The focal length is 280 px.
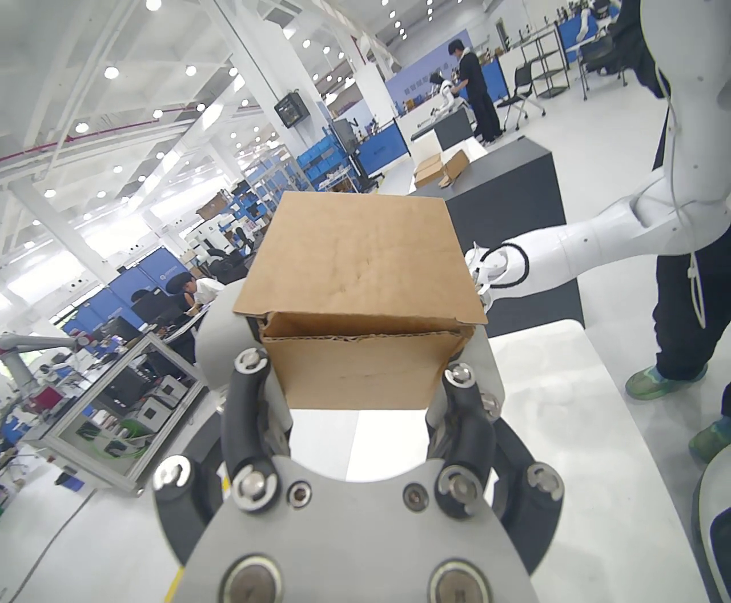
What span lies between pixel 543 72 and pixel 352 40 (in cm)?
395.1

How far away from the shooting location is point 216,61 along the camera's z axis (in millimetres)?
5083

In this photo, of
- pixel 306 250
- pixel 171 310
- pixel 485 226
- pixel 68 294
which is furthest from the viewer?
pixel 68 294

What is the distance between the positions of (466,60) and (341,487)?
16.498 ft

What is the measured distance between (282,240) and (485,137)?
510.3 cm

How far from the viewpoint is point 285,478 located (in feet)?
0.202

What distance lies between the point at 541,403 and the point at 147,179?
27.413 ft

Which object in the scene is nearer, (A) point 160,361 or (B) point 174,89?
(A) point 160,361

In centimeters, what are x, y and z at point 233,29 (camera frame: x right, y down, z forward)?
(-230.8, -514.5, 470.3)

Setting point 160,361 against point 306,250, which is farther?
point 160,361

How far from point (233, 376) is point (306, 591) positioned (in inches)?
2.19

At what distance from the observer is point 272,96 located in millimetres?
5439

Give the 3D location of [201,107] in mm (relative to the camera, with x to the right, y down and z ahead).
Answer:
(-3540, -4530, 5952)

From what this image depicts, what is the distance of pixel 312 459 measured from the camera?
5.242ft

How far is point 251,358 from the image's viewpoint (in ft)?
0.282

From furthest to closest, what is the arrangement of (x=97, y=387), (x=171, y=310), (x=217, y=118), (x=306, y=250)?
(x=217, y=118) > (x=171, y=310) > (x=97, y=387) > (x=306, y=250)

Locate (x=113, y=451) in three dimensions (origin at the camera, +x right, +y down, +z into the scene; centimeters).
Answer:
(-209.4, 126.6, 220.0)

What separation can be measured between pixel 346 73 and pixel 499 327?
739.9 cm

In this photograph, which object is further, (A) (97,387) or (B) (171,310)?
(B) (171,310)

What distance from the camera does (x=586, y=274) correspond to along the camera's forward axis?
5.132ft

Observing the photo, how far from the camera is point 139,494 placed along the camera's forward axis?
2.193 m

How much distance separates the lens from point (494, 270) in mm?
463

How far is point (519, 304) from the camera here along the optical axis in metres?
1.286
